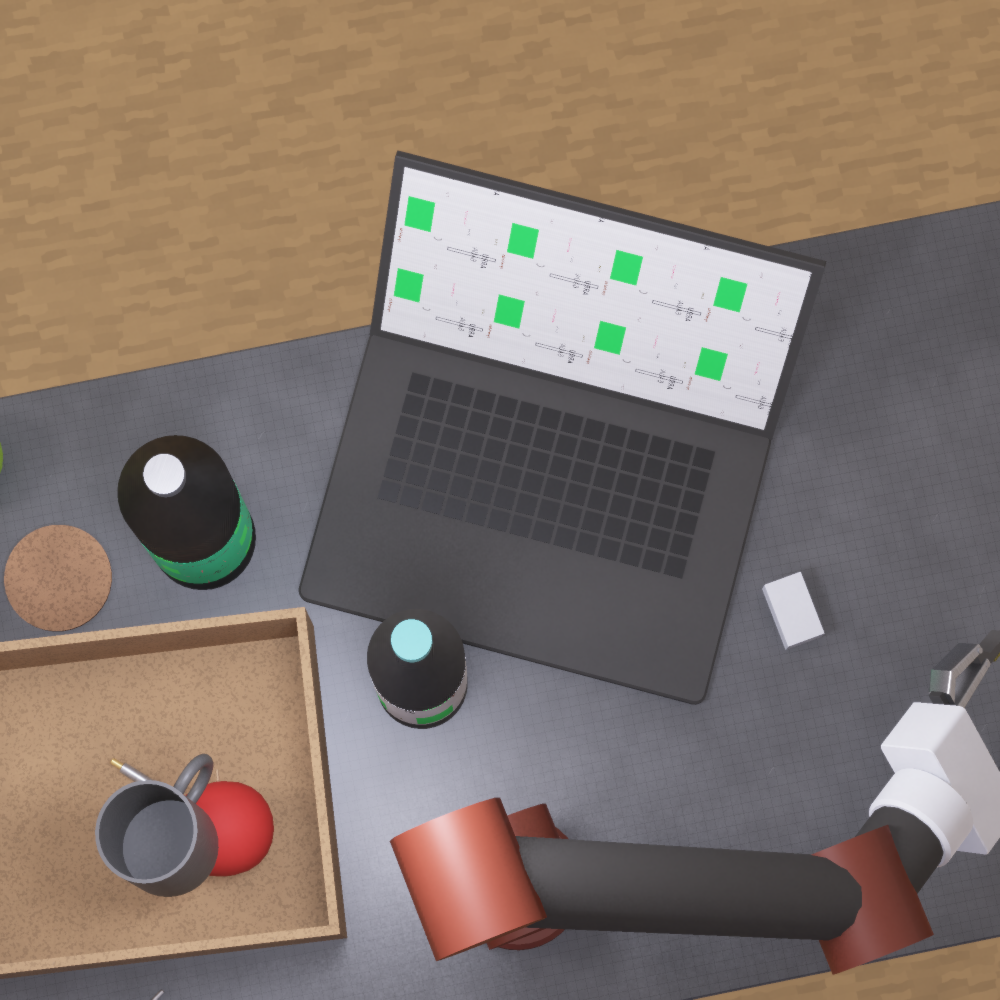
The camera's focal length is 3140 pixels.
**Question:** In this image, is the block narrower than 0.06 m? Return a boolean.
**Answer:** True

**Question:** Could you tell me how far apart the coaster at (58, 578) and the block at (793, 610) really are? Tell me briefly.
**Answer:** It's about 0.61 m.

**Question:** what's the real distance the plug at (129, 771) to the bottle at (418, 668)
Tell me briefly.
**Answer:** I'd say 0.34 m.

